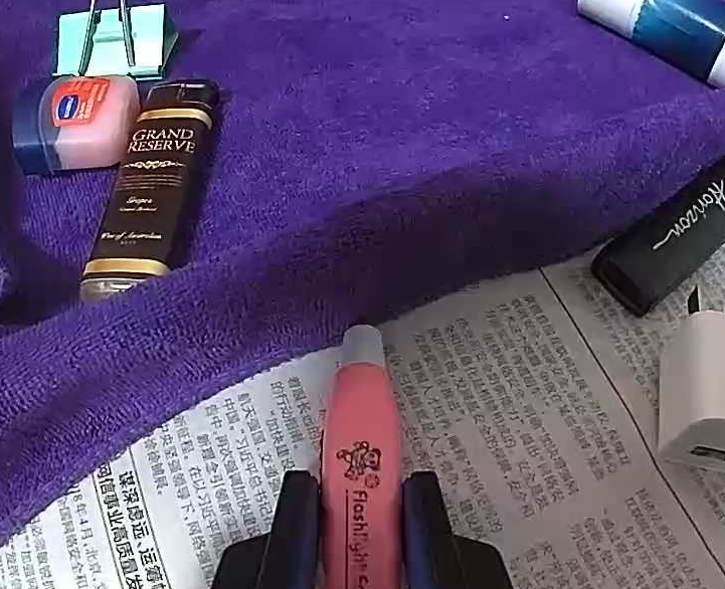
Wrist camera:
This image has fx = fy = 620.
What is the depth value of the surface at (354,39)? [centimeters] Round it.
~21cm
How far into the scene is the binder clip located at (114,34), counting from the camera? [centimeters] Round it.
~19cm
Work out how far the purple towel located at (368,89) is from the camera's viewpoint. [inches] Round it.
~8in
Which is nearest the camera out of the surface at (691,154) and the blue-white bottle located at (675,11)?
the surface at (691,154)
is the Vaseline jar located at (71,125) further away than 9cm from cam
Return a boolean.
true
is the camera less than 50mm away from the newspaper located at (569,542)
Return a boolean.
false
